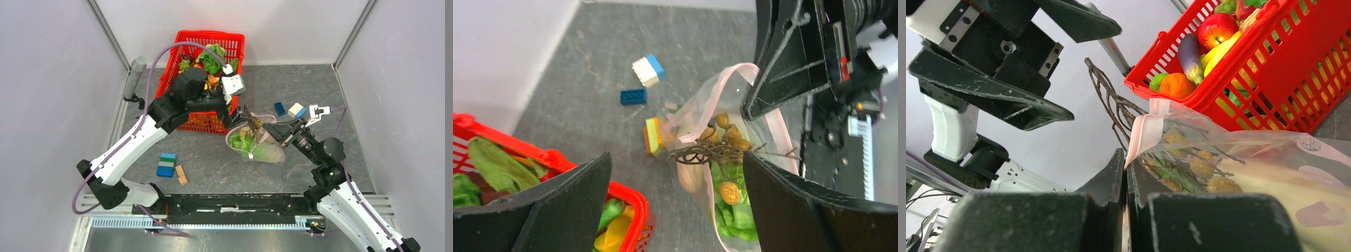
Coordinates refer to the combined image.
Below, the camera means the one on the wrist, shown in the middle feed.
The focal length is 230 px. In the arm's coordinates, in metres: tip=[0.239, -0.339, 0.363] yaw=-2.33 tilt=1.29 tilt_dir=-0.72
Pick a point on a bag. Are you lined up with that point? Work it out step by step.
Bag: at (736, 214)
Going straight down, the gripper lands at: (705, 202)
Error right in the picture ≈ 0.046 m
Error up in the picture ≈ -0.034 m
Picture right, in the arm's axes = (cos(yaw), sin(yaw)) = (cos(-2.33), sin(-2.33)) = (-0.688, -0.725)
Picture up, in the arm's axes = (-sin(yaw), cos(yaw)) = (0.725, -0.688)
Move = error right × picture right + error up × picture up = 0.046 × (-0.688, -0.725) + (-0.034) × (0.725, -0.688) = (-0.056, -0.010) m
Target = tip + move = (0.239, -0.339) + (-0.056, -0.010) = (0.183, -0.349) m
Length of the move = √((-0.056)² + (-0.010)²) = 0.057 m
Lined up (within 0.02 m)? 0.057 ≥ 0.02, so no
